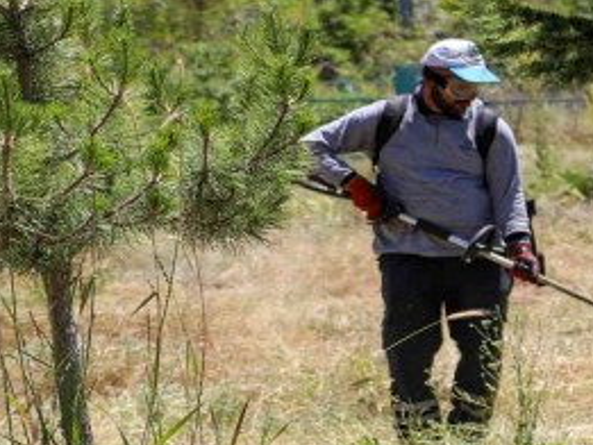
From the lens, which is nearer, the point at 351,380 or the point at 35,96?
the point at 35,96

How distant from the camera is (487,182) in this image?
46.5 ft

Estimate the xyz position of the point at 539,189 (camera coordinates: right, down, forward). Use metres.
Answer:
(2.06, -0.28, 34.14)

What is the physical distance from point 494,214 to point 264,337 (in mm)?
7503

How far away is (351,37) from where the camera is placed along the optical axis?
60.7m

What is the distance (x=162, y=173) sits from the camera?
9845mm

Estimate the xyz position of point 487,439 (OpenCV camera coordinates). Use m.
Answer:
(0.58, 0.66, 12.18)

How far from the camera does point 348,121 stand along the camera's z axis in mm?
14126

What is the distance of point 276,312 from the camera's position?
23.6 metres

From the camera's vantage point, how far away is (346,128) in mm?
14126

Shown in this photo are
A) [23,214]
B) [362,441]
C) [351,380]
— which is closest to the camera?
[23,214]

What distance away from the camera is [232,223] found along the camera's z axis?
10366 mm

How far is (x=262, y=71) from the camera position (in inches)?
403

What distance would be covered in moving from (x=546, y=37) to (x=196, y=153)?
313 cm

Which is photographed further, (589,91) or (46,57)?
(589,91)

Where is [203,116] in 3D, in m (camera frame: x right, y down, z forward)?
(-0.23, -0.26, 9.88)

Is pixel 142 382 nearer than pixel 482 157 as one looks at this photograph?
No

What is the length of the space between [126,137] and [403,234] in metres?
4.08

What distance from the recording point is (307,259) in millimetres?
28263

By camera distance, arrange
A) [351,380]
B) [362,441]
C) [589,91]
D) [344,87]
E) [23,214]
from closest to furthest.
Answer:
[23,214]
[362,441]
[351,380]
[589,91]
[344,87]

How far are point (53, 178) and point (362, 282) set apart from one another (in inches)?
647

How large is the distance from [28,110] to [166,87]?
2.77ft

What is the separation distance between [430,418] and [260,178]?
3403 millimetres
